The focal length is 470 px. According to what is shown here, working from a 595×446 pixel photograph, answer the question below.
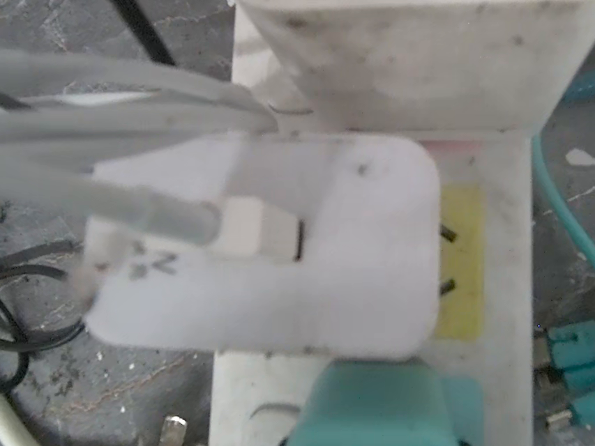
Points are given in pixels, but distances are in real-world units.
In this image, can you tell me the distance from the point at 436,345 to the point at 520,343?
0.064ft

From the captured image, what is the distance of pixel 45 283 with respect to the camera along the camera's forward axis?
173mm

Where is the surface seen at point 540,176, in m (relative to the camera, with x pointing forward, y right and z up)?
(0.125, 0.071, 0.013)

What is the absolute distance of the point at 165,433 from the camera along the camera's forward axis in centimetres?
15.7

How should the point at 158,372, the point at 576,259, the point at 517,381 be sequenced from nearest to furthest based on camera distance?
the point at 517,381 < the point at 576,259 < the point at 158,372

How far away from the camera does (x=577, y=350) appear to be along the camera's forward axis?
0.116 m

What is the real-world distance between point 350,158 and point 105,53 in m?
0.137

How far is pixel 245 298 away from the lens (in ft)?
0.210

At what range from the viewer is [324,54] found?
0.235 ft

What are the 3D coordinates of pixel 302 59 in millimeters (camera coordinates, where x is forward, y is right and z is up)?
(74, 1, 24)

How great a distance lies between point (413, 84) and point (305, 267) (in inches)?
1.45

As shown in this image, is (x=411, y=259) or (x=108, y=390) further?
(x=108, y=390)

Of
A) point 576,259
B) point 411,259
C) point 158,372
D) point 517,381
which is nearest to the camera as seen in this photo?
point 411,259

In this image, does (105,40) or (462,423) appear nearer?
(462,423)

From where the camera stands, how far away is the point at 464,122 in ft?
0.306

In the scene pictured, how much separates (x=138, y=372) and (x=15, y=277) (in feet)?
0.174

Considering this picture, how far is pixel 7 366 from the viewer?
0.577ft

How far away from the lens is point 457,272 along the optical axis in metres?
0.106

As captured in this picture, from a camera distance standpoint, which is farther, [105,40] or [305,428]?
[105,40]

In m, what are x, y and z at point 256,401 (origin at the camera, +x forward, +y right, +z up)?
(0.119, -0.009, -0.040)

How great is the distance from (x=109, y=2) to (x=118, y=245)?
0.131m

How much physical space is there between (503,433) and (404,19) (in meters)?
0.087

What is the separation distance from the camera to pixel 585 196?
0.123 m
